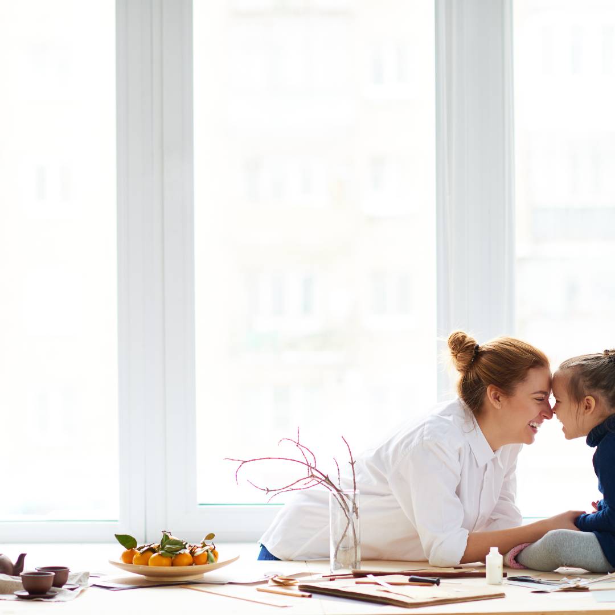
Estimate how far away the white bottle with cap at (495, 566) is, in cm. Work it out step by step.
Endpoints: (494, 546), (494, 585)
Physical span: about 10.6 cm
Span in the image = 585 - 546 = 39 px
Focal length: about 2150 px
Depth = focal length * physical span / span in the image = 2150 * 10.6 / 39 = 584.4 cm
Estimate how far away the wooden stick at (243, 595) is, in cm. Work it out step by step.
Endpoints: (183, 586), (291, 606)
Physical span: about 29.9 cm
Span in the image = sqrt((291 - 183)^2 + (606 - 586)^2) = 110 px
Depth = focal length * physical span / span in the image = 2150 * 29.9 / 110 = 584.4 cm
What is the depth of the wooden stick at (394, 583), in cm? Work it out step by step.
Endpoints: (355, 582), (434, 584)
Physical span: about 21.9 cm
Span in the image = sqrt((434 - 355)^2 + (584 - 582)^2) = 79 px
Depth = focal length * physical span / span in the image = 2150 * 21.9 / 79 = 596.0 cm
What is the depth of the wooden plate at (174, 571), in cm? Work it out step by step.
Endpoints: (109, 563), (238, 559)
Physical span: about 35.9 cm
Span in the image = sqrt((238 - 109)^2 + (563 - 559)^2) = 129 px
Depth = focal length * physical span / span in the image = 2150 * 35.9 / 129 = 598.3 cm
